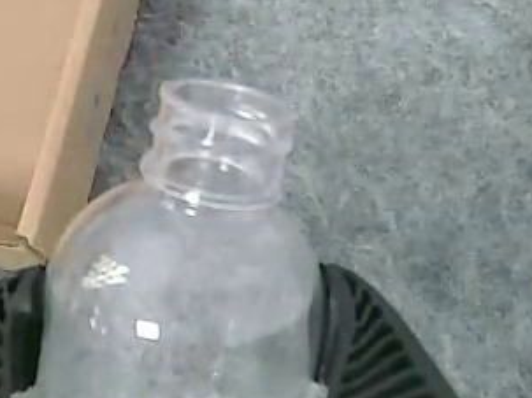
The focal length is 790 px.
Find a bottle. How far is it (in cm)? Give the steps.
Pixel: (183, 279)
Endpoints: (46, 324), (309, 356)
Size in the image = sqrt((309 - 46)^2 + (356 - 324)^2) = 265 px
True size: about 4.3 cm
Distance from the camera = focal length * true size / size in the image = 790 * 4.3 / 265 = 12.8 cm
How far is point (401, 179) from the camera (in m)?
0.25
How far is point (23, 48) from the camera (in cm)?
26.3
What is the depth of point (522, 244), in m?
0.24
